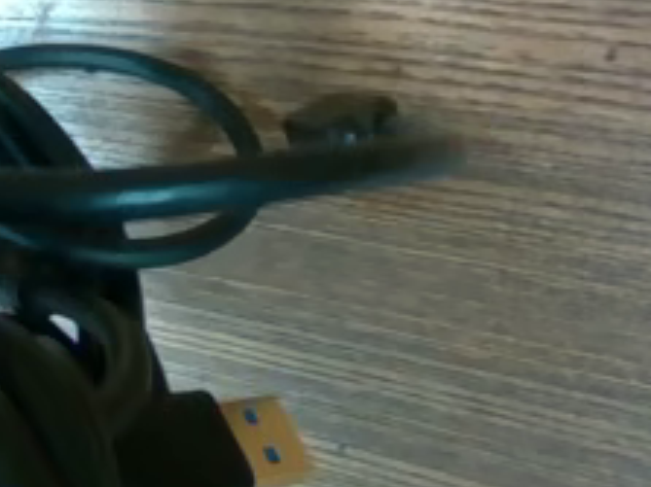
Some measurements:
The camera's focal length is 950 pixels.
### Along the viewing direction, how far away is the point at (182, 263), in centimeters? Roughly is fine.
22cm.

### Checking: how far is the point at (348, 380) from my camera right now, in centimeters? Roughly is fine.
22cm.

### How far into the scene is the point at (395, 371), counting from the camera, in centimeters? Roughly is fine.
22cm.

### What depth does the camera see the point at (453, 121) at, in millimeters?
204mm.

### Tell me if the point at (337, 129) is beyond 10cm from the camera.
Yep.

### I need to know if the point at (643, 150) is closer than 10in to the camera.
Yep.

